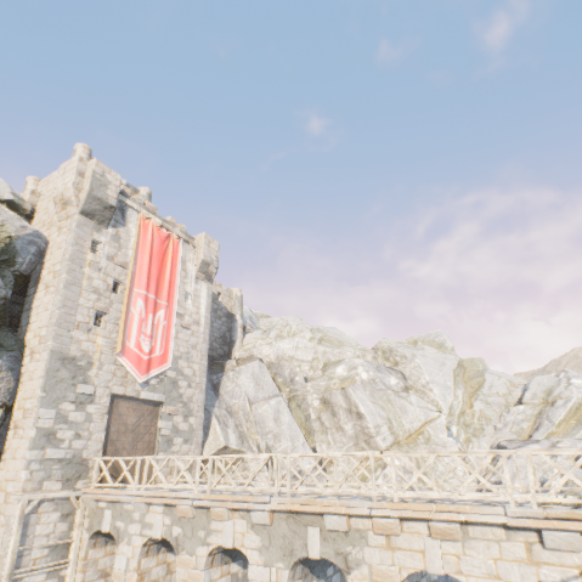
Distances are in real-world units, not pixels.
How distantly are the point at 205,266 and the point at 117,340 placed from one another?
7.94 meters

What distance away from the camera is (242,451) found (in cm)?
2271

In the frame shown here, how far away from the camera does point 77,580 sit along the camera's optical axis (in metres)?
13.7

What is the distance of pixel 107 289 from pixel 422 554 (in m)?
16.5

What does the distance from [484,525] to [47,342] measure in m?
16.3

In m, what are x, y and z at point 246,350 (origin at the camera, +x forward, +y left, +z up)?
(30.06, 3.52, -4.79)

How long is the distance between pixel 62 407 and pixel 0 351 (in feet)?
11.3

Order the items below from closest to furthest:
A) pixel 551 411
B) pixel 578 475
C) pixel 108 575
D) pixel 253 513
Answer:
pixel 253 513 → pixel 108 575 → pixel 578 475 → pixel 551 411

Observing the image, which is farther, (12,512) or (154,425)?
(154,425)

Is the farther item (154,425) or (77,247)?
(154,425)

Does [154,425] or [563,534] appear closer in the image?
[563,534]

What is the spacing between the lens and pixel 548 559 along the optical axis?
748 centimetres

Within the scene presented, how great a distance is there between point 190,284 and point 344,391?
45.0 feet

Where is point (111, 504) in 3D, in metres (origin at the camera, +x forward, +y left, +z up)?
(14.17, 6.87, -8.21)

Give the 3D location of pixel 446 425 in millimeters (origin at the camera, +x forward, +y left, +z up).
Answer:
(26474, -10868, -9533)

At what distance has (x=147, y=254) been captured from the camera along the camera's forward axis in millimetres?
20693

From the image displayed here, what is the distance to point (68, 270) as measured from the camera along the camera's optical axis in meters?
17.0

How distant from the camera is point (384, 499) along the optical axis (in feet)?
31.3

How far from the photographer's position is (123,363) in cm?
1800

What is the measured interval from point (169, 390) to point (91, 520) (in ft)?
22.7

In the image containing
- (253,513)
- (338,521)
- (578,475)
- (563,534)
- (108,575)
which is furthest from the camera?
(578,475)

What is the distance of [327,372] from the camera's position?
1207 inches

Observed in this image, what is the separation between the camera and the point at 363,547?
925 cm
